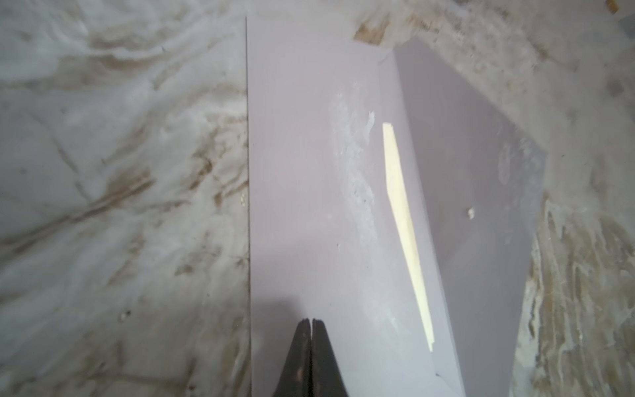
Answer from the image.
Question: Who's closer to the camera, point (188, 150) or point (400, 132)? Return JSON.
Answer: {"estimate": "point (188, 150)"}

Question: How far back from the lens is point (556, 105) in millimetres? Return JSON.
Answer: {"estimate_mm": 226}

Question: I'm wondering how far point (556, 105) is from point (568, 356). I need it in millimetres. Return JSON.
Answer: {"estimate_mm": 219}

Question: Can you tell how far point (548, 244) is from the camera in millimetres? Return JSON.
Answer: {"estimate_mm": 172}

